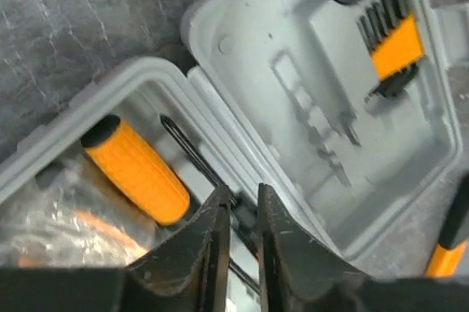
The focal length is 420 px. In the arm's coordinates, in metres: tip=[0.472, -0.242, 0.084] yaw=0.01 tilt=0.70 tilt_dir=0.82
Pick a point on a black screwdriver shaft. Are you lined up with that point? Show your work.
Black screwdriver shaft: at (185, 146)
Where the gripper would land, going straight down: (185, 149)
Offset right in the picture ≈ 0.000 m
Offset up in the picture ≈ 0.001 m
Picture right, in the arm's axes = (cos(yaw), sin(yaw)) = (cos(0.01), sin(0.01)) = (1.000, 0.010)
Picture up, in the arm's axes = (-sin(yaw), cos(yaw)) = (-0.010, 1.000)
Move = offset right × picture right + offset up × picture up = 0.000 × (1.000, 0.010) + 0.001 × (-0.010, 1.000) = (0.000, 0.001) m
Goal = tip + move = (0.472, -0.242) + (0.000, 0.001) = (0.472, -0.241) m
Distance to move = √(0.000² + 0.001²) = 0.001 m
Lined up (within 0.02 m)? 0.001 < 0.02, so yes
